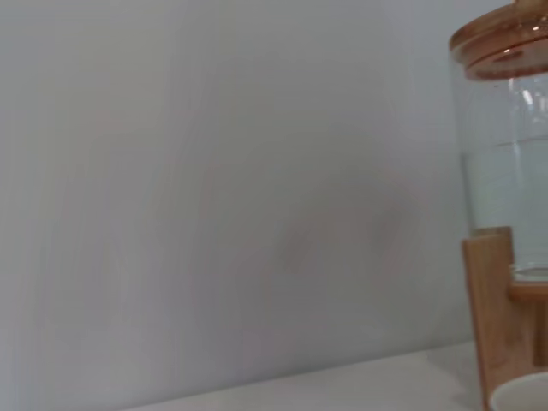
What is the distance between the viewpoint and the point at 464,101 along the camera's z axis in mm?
457

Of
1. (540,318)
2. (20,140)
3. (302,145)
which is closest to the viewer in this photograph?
(540,318)

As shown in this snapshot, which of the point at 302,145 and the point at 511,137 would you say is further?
the point at 302,145

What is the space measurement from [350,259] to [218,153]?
198mm

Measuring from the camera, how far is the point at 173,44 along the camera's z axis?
0.569 m

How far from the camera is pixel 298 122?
1.970 feet

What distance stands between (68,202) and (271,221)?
0.712 ft

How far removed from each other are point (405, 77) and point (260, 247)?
0.269 metres

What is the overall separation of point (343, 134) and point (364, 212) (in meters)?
0.096

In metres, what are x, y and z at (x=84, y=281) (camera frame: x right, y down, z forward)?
(-0.193, 0.077, 0.551)

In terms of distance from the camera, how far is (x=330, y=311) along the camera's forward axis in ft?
2.004

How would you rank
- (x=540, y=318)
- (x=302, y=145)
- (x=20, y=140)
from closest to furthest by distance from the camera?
(x=540, y=318), (x=20, y=140), (x=302, y=145)

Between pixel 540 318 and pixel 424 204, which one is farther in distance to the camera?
pixel 424 204

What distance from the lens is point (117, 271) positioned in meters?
0.559

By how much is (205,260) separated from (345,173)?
192 mm

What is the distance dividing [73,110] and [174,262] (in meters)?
0.191

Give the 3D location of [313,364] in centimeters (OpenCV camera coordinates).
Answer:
(5.3, 18.1, 60.5)

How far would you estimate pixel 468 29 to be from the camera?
17.15 inches

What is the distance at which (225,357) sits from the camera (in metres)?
0.583

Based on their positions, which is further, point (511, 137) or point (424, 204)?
point (424, 204)

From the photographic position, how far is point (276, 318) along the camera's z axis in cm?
59.6

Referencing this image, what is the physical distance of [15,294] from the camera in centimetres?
53.5

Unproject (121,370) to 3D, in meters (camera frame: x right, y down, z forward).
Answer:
(-0.156, 0.173, 0.559)
